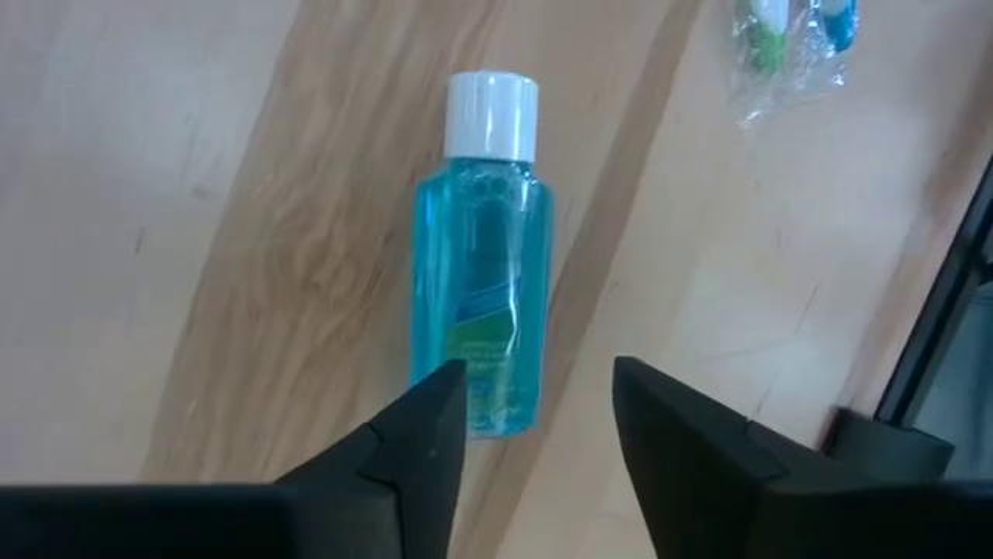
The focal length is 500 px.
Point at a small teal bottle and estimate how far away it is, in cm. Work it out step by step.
Position in the image: (483, 266)
Edges: (474, 437), (489, 70)
Apparent size = √((489 - 474)² + (437 - 70)²) = 367 px
True size ≈ 9.0 cm
Depth = focal length · true size / apparent size = 500 · 9.0 / 367 = 12.3 cm
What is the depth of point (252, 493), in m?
0.035
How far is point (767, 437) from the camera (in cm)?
6.9
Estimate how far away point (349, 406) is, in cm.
13.9
